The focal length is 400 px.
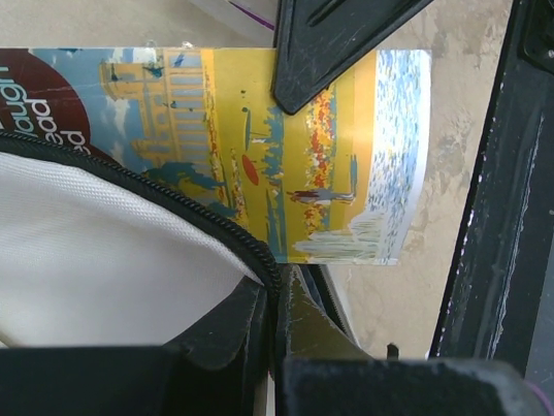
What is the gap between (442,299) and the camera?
0.384 metres

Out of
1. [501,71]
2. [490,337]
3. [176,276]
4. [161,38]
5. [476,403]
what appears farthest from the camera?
[501,71]

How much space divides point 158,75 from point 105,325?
113 mm

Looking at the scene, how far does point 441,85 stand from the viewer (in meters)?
0.411

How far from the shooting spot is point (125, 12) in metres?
0.325

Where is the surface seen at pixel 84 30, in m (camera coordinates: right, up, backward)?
(-0.148, 0.136, -0.314)

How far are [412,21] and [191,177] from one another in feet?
1.096

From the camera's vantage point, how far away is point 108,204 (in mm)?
128

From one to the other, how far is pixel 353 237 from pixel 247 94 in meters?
0.097

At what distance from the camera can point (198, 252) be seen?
0.438ft

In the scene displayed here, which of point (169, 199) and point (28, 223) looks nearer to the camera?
point (169, 199)

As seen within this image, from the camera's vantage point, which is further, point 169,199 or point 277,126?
point 277,126

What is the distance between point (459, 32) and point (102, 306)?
440mm

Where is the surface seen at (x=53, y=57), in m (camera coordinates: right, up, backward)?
(-0.094, 0.063, -0.172)

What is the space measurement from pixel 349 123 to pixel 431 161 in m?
0.253

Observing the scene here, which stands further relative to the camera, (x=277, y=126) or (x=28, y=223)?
(x=277, y=126)

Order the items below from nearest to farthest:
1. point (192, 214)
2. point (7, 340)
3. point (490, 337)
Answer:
point (192, 214) → point (7, 340) → point (490, 337)

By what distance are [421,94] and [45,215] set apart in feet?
0.524

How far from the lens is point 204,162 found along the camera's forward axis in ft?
0.624

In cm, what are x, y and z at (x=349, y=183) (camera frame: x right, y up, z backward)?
(3.5, 1.2, -19.2)

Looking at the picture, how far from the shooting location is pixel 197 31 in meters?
0.340

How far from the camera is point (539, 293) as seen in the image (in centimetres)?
41.2

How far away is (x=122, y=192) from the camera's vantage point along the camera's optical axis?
123 millimetres
